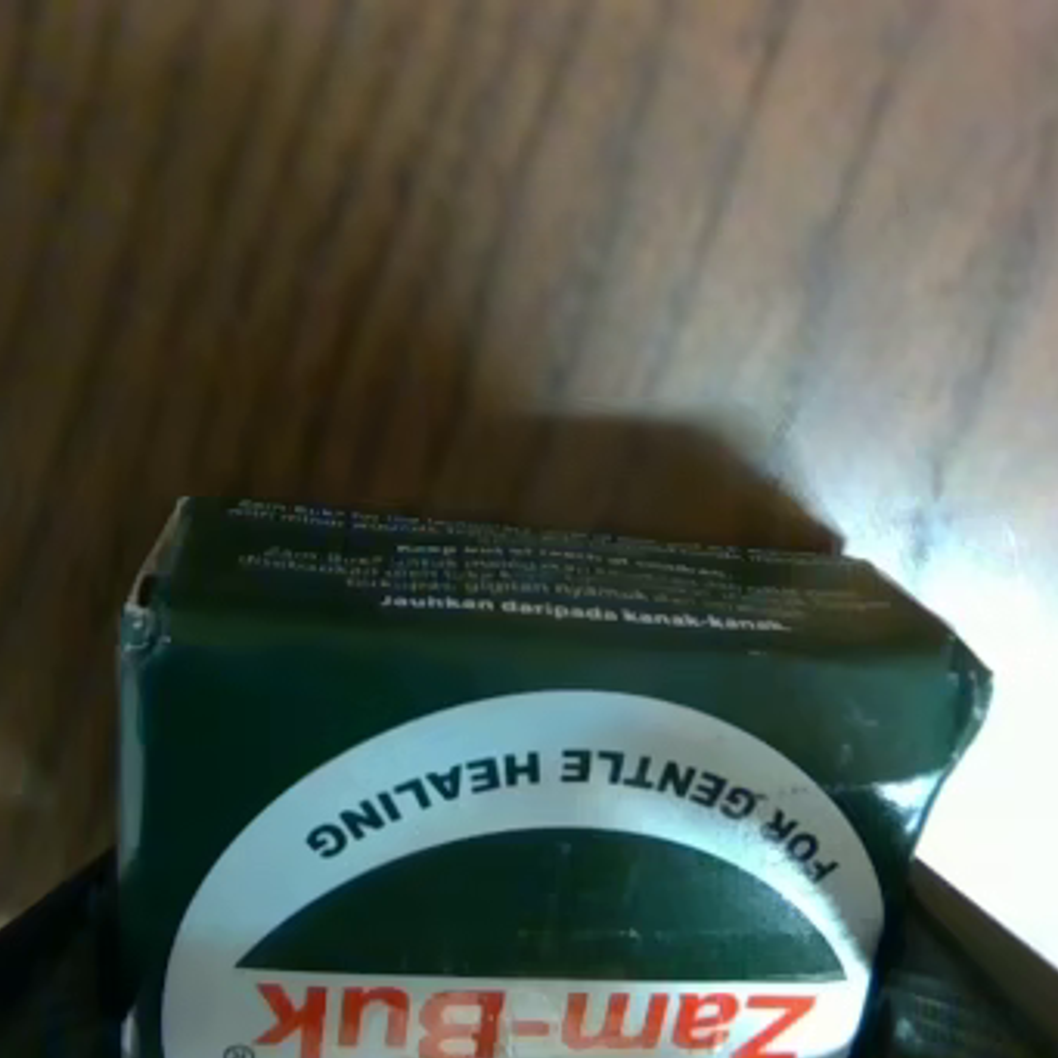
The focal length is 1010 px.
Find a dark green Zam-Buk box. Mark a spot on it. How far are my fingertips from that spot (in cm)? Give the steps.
Where the fingertips would meet: pixel (507, 924), depth ≈ 9.5 cm
Dark green Zam-Buk box: pixel (535, 764), depth ≈ 6.8 cm
Forward = object depth - fingertip depth = 6.8 - 9.5 = -2.7 cm
Right of the fingertips ≈ 0.2 cm
Down from the fingertips ≈ -2.1 cm
Total distance = √(forward² + right² + down²) = √((-2.7)² + 0.2² + (-2.1)²) = 3.4 cm
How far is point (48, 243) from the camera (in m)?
0.077
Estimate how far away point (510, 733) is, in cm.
6.7
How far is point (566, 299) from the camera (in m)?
0.084
